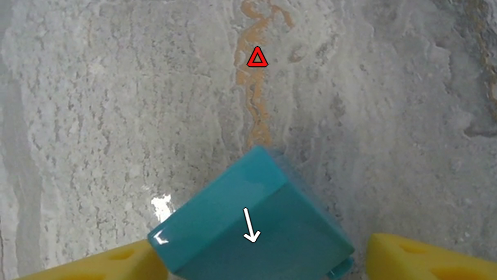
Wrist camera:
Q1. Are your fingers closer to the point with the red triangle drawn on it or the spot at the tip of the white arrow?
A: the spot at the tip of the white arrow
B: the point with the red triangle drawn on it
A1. A

